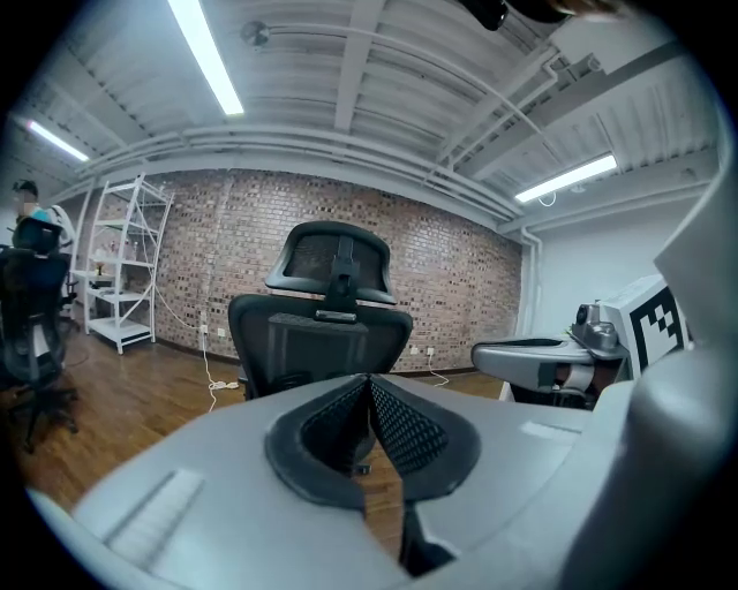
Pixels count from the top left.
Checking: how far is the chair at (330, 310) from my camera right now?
around 1.3ft
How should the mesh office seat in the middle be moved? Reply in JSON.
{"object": "office chair", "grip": "top of the backrest frame", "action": "push or pull slowly", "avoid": "pressing into the mesh or rolling over the cables"}
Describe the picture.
A fisheye view past a gray gripper with black textured fingers shows a room with a brick wall, wooden floor, black office furniture, white shelves and bright ceiling lights.
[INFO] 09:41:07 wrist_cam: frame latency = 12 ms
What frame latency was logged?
12 ms
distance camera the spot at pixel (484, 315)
around 8.2ft
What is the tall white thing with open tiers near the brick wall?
It is a white shelving rack.
